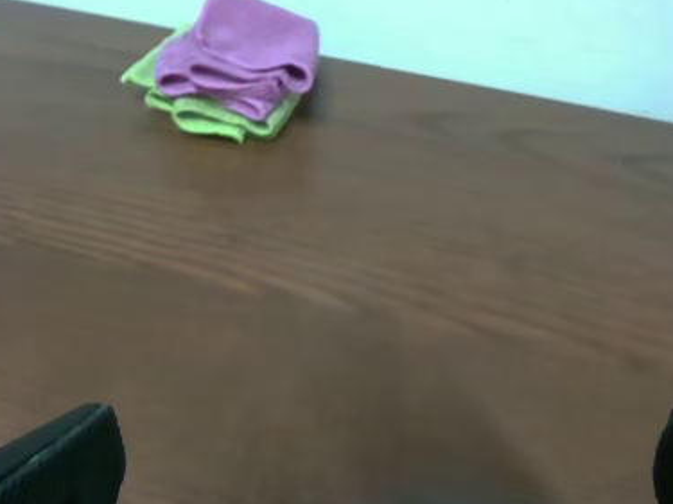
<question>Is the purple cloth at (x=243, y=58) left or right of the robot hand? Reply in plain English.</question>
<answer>Relative to my fingers, the purple cloth is on my left.</answer>
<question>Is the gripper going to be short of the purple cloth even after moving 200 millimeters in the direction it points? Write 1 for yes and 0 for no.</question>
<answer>1</answer>
